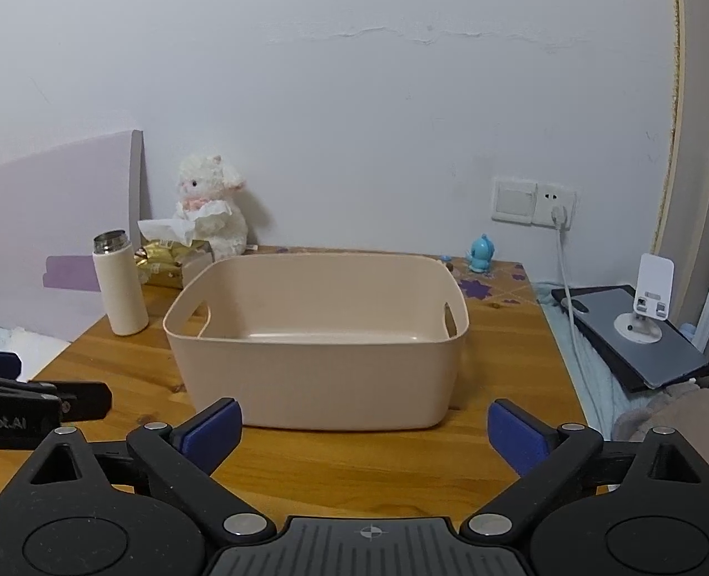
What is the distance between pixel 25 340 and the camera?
947 mm

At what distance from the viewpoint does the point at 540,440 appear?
0.093 meters

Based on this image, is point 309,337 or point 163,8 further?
point 163,8

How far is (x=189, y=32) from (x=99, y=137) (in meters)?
0.328

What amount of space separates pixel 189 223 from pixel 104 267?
23.3cm

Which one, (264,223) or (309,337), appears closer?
(309,337)

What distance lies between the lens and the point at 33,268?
36.58 inches

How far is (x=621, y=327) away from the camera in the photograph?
64.7 centimetres

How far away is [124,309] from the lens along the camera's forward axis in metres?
0.555

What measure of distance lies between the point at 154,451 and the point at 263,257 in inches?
18.21

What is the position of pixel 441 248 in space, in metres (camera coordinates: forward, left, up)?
(0.854, -0.182, 0.084)

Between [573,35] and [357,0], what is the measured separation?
0.423 meters

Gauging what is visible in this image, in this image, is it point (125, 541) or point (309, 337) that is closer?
point (125, 541)

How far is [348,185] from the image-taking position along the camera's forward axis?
32.71 inches

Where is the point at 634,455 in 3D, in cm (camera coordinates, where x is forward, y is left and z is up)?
(7.3, -6.4, -3.8)

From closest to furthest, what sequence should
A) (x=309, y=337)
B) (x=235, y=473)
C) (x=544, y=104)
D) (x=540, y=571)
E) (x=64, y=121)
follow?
(x=540, y=571), (x=235, y=473), (x=309, y=337), (x=544, y=104), (x=64, y=121)

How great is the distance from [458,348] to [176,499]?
1.044ft

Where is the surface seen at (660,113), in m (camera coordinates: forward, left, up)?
(0.635, -0.632, 0.376)

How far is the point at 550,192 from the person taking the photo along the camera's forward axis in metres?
0.760

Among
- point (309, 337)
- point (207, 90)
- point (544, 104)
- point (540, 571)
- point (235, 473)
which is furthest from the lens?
point (207, 90)

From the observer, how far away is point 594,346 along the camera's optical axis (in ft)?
2.100

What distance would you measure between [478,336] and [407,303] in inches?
4.81

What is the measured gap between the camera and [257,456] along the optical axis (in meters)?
0.375
